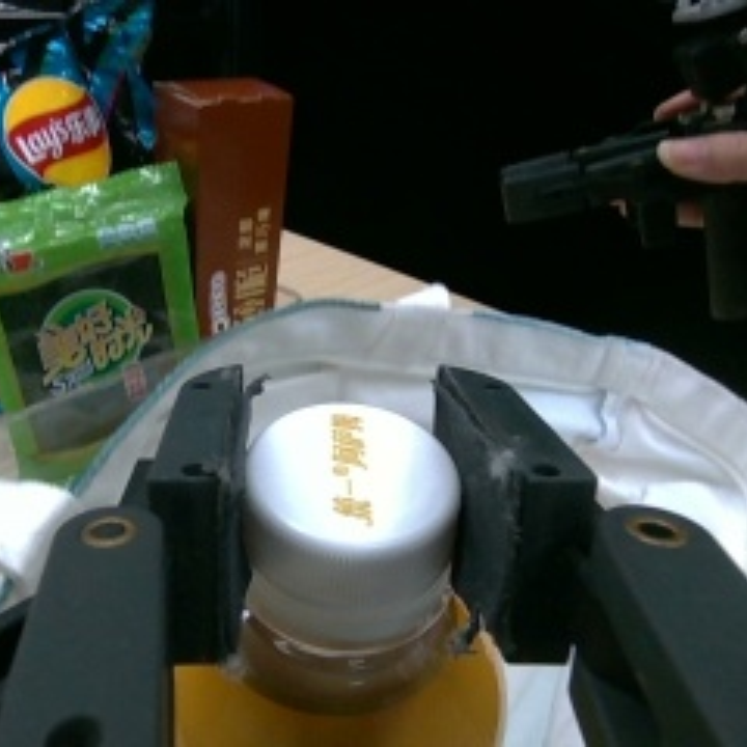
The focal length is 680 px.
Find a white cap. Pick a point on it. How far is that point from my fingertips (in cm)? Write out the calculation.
Where the fingertips would meet: pixel (343, 417), depth ≈ 11.4 cm
White cap: pixel (353, 480), depth ≈ 9.1 cm
Ahead = object depth − fingertip depth = 9.1 − 11.4 = -2.3 cm
Right of the fingertips ≈ -0.1 cm
Down from the fingertips ≈ 0.7 cm
Straight-line distance = √(ahead² + right² + down²) = √((-2.3)² + (-0.1)² + 0.7²) = 2.4 cm
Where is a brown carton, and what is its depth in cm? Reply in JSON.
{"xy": [219, 116], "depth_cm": 31.1}
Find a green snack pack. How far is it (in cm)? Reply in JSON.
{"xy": [70, 256], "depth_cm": 30.7}
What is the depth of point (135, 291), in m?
0.333
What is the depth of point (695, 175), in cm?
30.4
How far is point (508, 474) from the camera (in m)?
0.077
